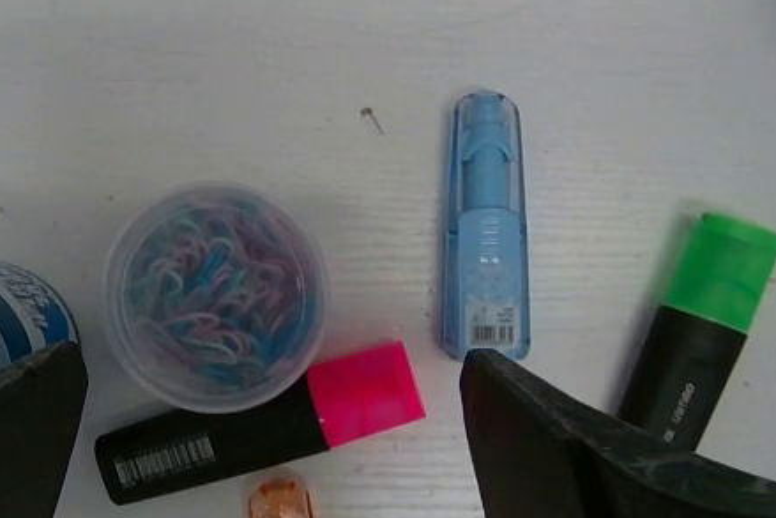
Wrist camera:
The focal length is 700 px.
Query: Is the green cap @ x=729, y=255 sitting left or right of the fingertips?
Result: Pretty sure it's right.
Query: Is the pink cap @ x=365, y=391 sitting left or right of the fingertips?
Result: Pretty sure it's right.
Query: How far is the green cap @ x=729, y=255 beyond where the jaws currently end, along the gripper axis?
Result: 5.8 cm in the pointing direction.
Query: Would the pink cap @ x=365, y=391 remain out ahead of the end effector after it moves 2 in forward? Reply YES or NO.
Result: NO
